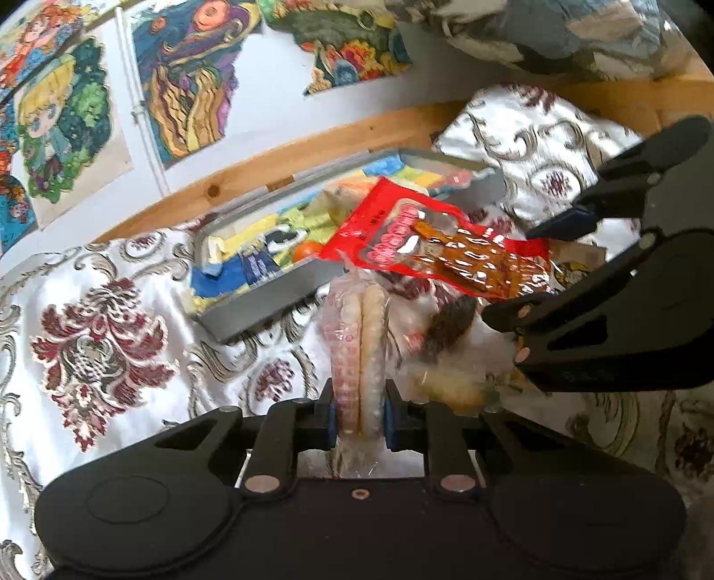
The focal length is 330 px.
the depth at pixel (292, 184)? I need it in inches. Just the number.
19
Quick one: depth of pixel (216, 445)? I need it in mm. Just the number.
74
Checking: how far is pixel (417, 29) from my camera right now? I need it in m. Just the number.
0.52
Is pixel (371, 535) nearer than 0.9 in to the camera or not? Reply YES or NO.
NO
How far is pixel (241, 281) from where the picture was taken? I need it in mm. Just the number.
350
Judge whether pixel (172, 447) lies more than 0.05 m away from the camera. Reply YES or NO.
YES
